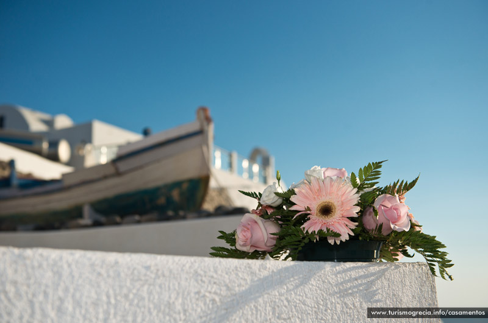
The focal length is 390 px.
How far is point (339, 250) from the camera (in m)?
1.093
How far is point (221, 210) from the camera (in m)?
4.258
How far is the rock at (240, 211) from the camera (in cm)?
419.9
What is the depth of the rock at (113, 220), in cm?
501.2
